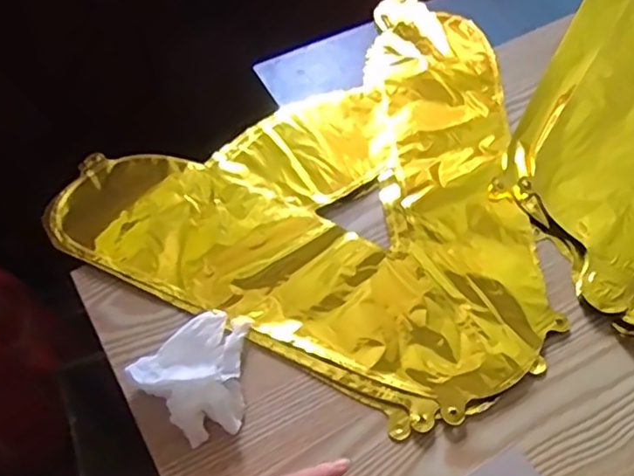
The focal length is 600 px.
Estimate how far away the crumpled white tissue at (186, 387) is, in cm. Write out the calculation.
Endpoints: (194, 316), (194, 448)
True size: about 8.5 cm
Size in pixels = 448 - 316 = 132 px
Depth = focal length * true size / size in pixels = 600 * 8.5 / 132 = 38.6 cm
